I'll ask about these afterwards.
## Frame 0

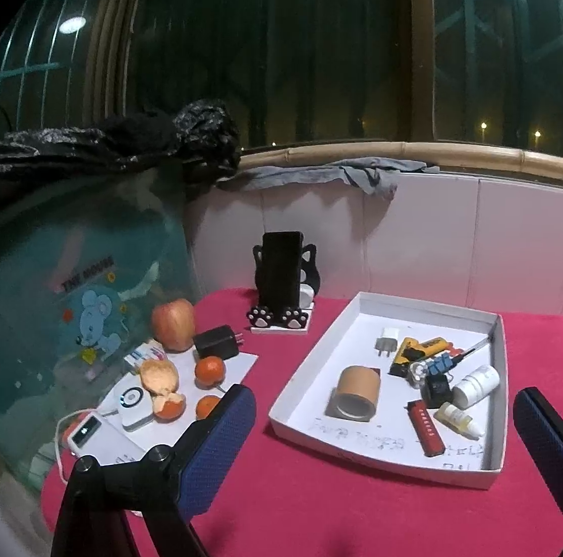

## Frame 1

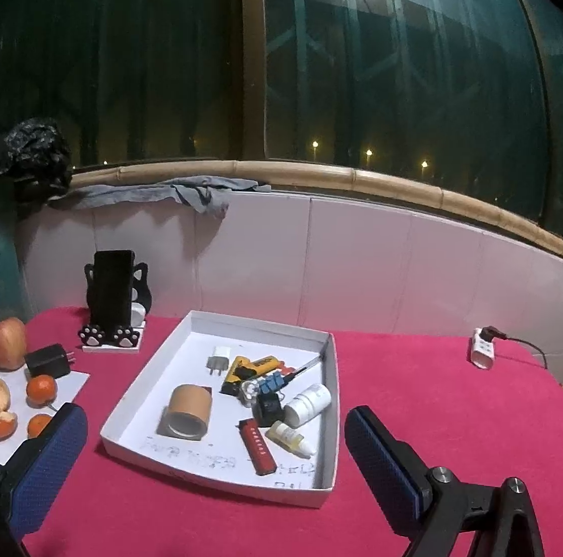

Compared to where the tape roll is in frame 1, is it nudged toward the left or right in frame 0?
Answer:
right
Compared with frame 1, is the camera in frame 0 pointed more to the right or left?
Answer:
left
